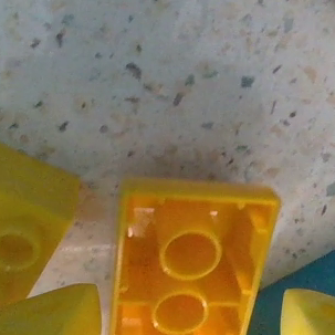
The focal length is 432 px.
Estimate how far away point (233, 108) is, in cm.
10.0
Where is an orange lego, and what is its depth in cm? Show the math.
Location: (185, 302)
Edges: (113, 294), (251, 306)
Size in pixels = sqrt((251 - 113)**2 + (306 - 294)**2) = 139 px
Actual size ~ 3.0 cm
Depth = focal length * actual size / size in pixels = 432 * 3.0 / 139 = 9.3 cm
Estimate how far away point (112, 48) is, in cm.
9.1
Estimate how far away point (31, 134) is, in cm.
9.6
